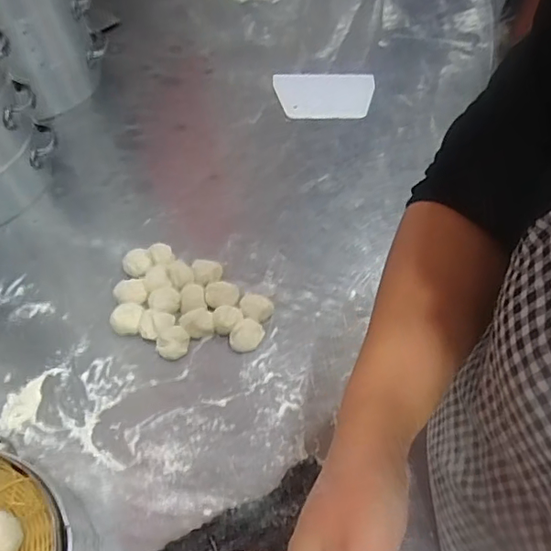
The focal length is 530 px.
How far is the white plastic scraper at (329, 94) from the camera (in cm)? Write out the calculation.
Edge pixels: (274, 90), (374, 90)
Physical size ≈ 14.7 cm
Size in pixels = 374 − 274 = 100 px
Depth = focal length × physical size ÷ size in pixels = 530 × 14.7 ÷ 100 = 77.9 cm
